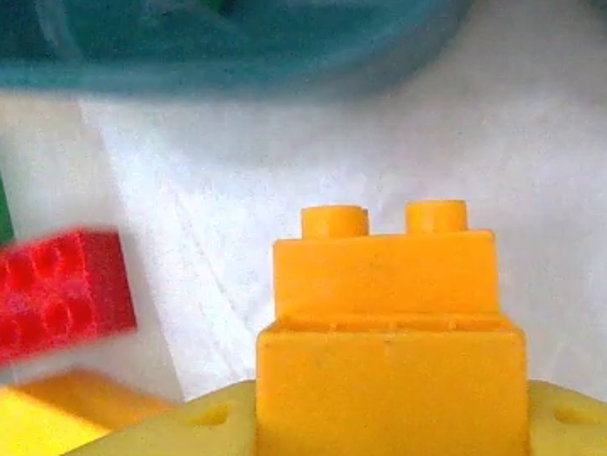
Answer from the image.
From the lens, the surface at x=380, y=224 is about 18.5 cm away.
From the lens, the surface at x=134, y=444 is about 7.7 cm away.
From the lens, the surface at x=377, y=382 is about 7.6 cm away.
